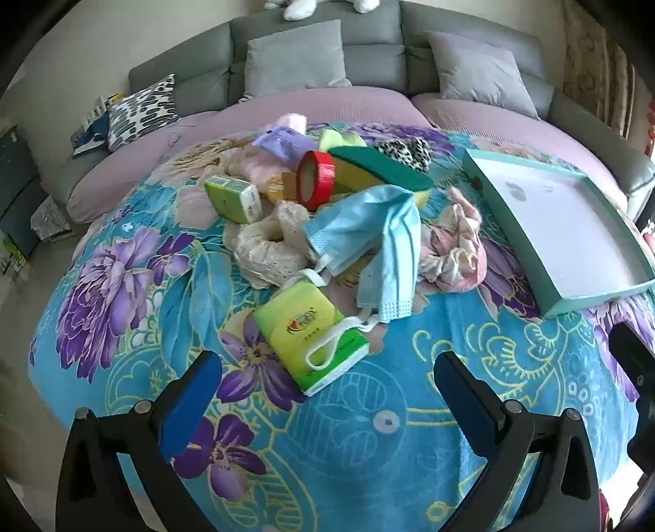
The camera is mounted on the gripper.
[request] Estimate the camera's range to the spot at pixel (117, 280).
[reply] Roughly 21.8 cm
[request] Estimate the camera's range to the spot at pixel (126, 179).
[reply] Roughly 59.9 cm
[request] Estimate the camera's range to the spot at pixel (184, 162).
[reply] Roughly 37.9 cm
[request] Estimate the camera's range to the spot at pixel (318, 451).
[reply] Roughly 11.9 cm
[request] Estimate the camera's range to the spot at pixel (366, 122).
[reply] Roughly 42.2 cm
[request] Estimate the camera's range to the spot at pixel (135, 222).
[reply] Roughly 28.3 cm
